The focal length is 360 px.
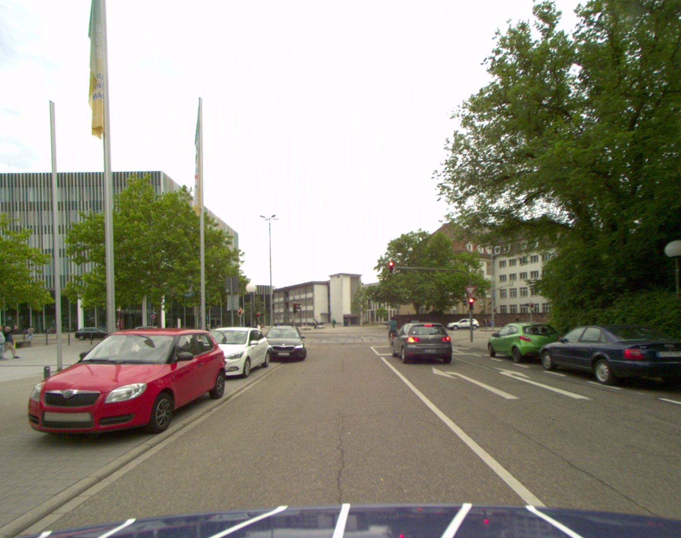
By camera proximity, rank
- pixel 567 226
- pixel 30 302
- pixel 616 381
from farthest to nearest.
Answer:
pixel 30 302
pixel 567 226
pixel 616 381

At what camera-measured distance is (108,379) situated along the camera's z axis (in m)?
4.87

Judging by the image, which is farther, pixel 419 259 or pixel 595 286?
pixel 419 259

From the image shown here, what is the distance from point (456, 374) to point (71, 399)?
31.1 ft

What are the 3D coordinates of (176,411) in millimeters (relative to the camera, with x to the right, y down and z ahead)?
(-2614, 2266, 5463)

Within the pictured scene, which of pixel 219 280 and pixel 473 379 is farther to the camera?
pixel 219 280

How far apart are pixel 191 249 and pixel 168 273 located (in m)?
2.85

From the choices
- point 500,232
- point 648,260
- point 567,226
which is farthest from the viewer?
point 500,232

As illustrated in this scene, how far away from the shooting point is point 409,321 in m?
55.5

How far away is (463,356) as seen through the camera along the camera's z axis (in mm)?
16122

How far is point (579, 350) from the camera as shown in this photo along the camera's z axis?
9004 mm

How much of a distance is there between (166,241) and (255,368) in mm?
16856

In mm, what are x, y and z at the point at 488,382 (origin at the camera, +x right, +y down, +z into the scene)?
(3883, 2979, 8996)

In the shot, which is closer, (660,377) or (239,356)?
(660,377)

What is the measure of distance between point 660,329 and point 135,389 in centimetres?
1397

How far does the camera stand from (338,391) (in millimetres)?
8531

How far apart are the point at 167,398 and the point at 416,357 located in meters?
8.58

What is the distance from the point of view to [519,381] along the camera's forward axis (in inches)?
361

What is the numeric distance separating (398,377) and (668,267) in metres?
10.9

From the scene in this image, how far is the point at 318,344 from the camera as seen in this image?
2626 centimetres

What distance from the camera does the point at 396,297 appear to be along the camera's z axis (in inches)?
2474

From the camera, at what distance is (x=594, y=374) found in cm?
824

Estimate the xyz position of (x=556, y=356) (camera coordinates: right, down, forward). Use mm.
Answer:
(6240, 2523, 9965)
